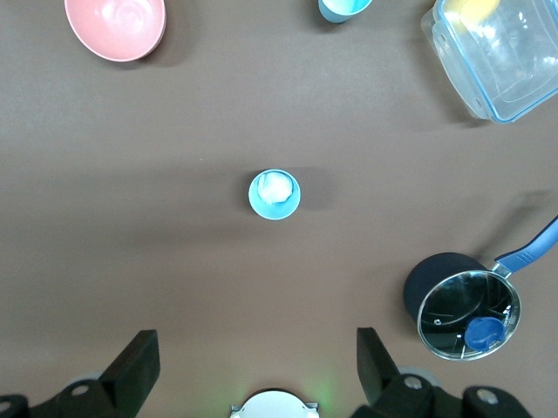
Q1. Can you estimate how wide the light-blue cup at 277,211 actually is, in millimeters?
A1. ~83 mm

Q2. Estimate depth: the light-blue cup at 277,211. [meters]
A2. ~0.538 m

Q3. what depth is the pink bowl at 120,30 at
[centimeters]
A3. ~49.7 cm

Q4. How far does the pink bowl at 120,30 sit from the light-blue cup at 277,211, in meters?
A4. ~0.358 m

